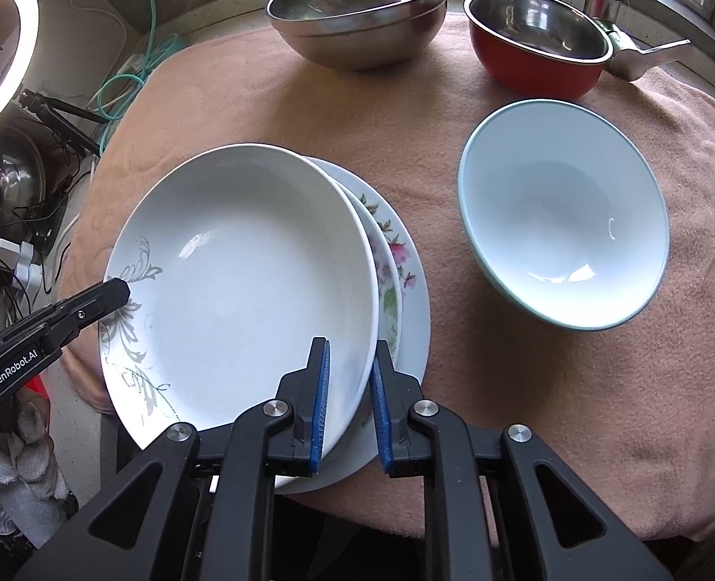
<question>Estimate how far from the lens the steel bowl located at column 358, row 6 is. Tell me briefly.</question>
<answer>Roughly 18.4cm from the viewpoint.</answer>
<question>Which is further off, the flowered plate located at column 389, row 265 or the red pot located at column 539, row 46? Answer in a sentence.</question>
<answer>That would be the red pot.</answer>
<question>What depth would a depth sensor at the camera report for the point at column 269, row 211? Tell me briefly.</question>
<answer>15.8cm from the camera.</answer>
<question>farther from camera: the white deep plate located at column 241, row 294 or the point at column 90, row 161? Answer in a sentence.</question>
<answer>The point at column 90, row 161 lies farther out.</answer>
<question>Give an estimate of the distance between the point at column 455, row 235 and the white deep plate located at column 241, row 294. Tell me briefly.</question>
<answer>Around 12.3cm, point to point.</answer>
